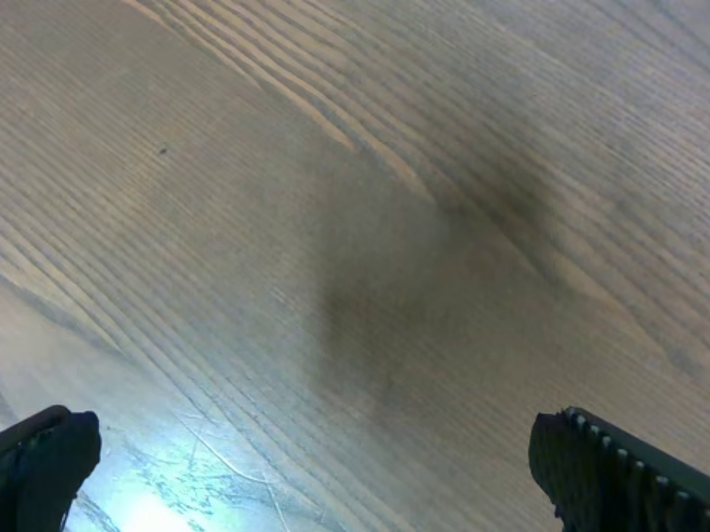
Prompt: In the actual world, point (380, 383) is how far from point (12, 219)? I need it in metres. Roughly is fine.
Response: distance from point (380, 383) to point (12, 219) is roughly 0.24 m

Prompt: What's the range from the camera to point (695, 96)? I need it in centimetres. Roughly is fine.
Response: The range from the camera to point (695, 96) is 34 cm.

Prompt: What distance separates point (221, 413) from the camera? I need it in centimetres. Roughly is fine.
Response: The z-distance from the camera to point (221, 413) is 26 cm.

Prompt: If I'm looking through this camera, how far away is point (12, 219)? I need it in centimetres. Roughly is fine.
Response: Point (12, 219) sits 28 cm from the camera.

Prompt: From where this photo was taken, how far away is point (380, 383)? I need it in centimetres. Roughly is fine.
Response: Relative to the camera, point (380, 383) sits at a depth of 27 cm.

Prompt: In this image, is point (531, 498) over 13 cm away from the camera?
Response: Yes.

